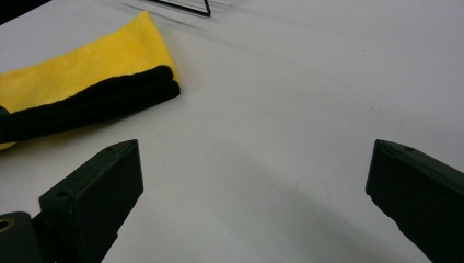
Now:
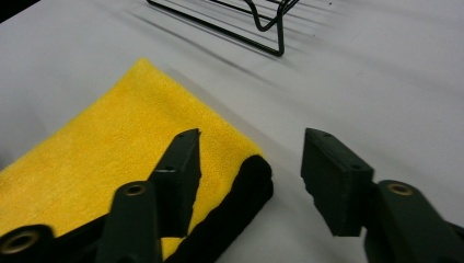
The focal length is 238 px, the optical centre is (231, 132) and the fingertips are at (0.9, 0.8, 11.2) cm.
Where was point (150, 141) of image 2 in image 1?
[128, 56]
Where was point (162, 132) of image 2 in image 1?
[136, 50]
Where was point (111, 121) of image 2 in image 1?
[115, 43]
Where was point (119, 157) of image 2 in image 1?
[110, 60]
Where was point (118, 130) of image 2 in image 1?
[117, 48]
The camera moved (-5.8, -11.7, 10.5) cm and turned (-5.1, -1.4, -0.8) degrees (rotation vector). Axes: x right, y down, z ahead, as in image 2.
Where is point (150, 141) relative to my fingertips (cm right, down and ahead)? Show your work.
In image 1: (128, 56)
Lens distortion: small
With the camera's turn undone = (128, 56) rotated by (5.1, 1.4, 0.8) degrees = (133, 31)
Parallax in y = 31 - 141 = -110 px
Pixels from centre = 31 - 132 = -101 px
Depth = (focal length * move down - pixels from centre * move ahead) / parallax = (238 * (-11.7) - (-101) * 10.5) / (-110) = (-2784.6 - (-1060.5)) / (-110) = -1724.1 / (-110) = 15.7 cm
Right of the camera = (x - centre x) * depth / focal length = (150 - 231) * 15.7 / 238 = -5.3 cm
Down from the camera = (y - centre y) * depth / focal length = (141 - 132) * 15.7 / 238 = 0.6 cm
From the fingertips = (right, down, depth) - fingertips = (-5.3, 0.6, 15.7) - (0.9, 0.8, 11.2) = (-6.2, -0.2, 4.5) cm
Between the fingers? no
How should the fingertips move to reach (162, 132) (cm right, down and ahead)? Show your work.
In image 1: (136, 50)
Lens distortion: small
With the camera's turn undone = (136, 50) rotated by (5.1, 1.4, 0.8) degrees = (141, 25)
Parallax in y = 25 - 132 = -107 px
Pixels from centre = 25 - 132 = -107 px
Depth = (focal length * move down - pixels from centre * move ahead) / parallax = (238 * (-11.7) - (-107) * 10.5) / (-107) = (-2784.6 - (-1123.5)) / (-107) = -1661.1 / (-107) = 15.5 cm
Right of the camera = (x - centre x) * depth / focal length = (162 - 231) * 15.5 / 238 = -4.5 cm
Down from the camera = (y - centre y) * depth / focal length = (132 - 132) * 15.5 / 238 = 0.0 cm
From the fingertips = (right, down, depth) - fingertips = (-4.5, 0.0, 15.5) - (0.9, 0.8, 11.2) = (-5.4, -0.8, 4.3) cm
Between the fingers? no
